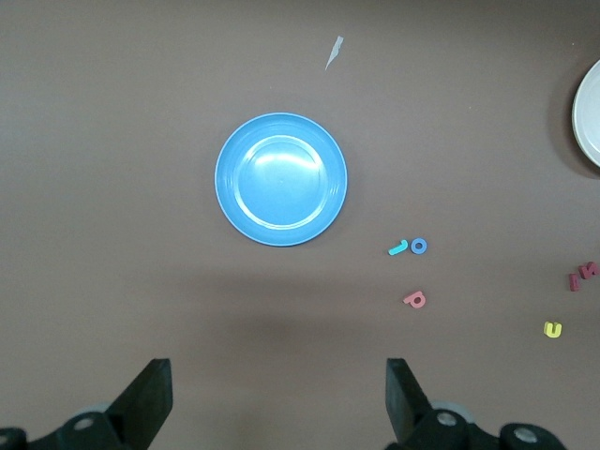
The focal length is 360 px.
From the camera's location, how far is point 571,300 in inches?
22.94

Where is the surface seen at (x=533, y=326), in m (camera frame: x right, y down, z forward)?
(0.376, 0.159, 0.586)

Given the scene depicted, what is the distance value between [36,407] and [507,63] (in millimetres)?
931

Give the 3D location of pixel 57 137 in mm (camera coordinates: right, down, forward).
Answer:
(-379, -142, 557)

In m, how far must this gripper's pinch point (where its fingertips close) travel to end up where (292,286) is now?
0.41

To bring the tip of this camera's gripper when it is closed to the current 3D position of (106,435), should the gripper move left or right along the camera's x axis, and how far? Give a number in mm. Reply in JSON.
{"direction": "left", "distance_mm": 43}

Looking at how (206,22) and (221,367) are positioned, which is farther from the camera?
(221,367)

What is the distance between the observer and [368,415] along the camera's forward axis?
598mm

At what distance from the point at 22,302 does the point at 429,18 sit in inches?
30.64

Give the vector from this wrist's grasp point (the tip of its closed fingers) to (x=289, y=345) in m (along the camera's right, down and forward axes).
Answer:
(-0.012, 0.126, 0.422)

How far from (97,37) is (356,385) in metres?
0.68

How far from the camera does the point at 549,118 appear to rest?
55.7cm

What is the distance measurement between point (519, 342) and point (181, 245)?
1.867 ft

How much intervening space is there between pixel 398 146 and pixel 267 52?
0.808 ft

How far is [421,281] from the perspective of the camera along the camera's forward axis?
0.58 metres

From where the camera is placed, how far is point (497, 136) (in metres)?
0.56

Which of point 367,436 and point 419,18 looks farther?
point 367,436

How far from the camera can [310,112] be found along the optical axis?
1.821ft

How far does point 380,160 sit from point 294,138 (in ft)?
0.45

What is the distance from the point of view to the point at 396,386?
13.3 centimetres

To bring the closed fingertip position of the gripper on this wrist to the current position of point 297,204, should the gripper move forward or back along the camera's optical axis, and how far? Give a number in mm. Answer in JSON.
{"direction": "forward", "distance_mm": 398}

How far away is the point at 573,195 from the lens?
1.862 ft

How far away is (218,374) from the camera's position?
59.1cm

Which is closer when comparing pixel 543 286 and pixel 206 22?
pixel 206 22

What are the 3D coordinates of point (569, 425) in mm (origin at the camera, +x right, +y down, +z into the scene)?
(443, 326, 601)
